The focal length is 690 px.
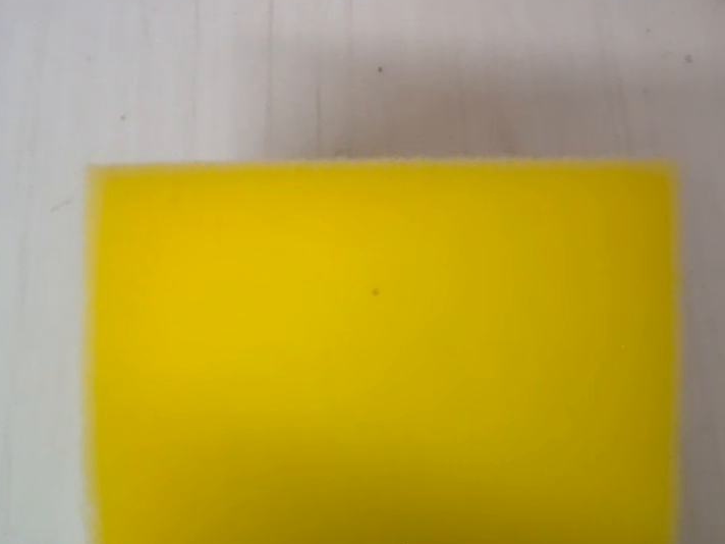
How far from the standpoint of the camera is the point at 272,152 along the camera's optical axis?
13.7 centimetres

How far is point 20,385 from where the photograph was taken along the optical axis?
0.417 ft

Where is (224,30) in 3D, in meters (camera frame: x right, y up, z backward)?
(-0.029, 0.048, -0.143)

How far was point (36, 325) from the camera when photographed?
130 millimetres

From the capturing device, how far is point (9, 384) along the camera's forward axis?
127mm

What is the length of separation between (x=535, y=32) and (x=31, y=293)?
11.2 centimetres

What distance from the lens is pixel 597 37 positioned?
0.141 metres

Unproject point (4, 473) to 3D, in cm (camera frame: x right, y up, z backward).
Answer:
(-6.3, -3.3, -12.4)

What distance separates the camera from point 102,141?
138mm

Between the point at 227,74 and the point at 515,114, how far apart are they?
60mm

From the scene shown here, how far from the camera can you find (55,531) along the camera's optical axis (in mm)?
121

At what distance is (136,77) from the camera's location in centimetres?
14.1

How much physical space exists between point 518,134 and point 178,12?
75mm

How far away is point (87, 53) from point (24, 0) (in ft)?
0.062

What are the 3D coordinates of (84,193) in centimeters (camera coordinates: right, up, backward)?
(-5.5, 1.5, -13.5)

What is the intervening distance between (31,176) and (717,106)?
139 mm

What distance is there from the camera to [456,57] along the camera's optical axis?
0.461 ft
